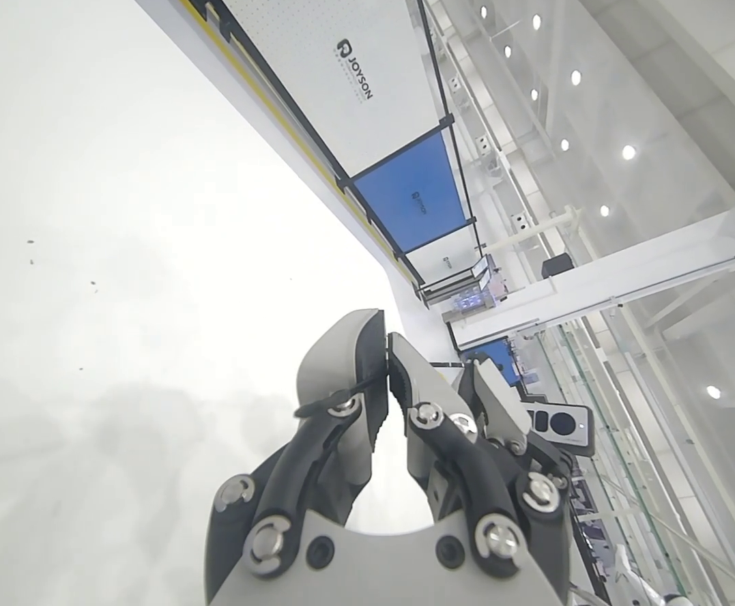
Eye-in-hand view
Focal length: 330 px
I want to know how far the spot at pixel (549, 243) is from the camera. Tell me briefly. Close to 5.1 meters.
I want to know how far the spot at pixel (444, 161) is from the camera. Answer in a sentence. It's about 2.6 meters away.
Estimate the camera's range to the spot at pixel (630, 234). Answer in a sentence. The depth is 4.1 meters.
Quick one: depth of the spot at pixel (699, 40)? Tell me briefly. Around 2.7 meters.
